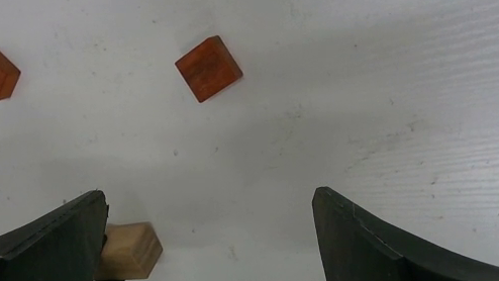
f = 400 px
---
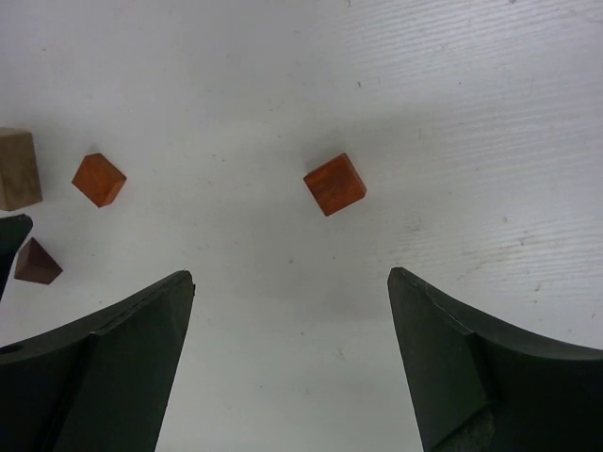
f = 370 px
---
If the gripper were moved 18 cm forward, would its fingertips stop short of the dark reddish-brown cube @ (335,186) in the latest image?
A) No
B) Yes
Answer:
A
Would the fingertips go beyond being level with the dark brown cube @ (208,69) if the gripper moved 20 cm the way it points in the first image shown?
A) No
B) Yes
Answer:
B
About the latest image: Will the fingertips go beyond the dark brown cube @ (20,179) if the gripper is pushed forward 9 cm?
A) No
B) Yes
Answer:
A
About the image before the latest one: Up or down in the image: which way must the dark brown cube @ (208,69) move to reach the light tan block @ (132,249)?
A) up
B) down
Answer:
B
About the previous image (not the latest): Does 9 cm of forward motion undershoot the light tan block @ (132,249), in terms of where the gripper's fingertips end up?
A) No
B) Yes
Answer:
A
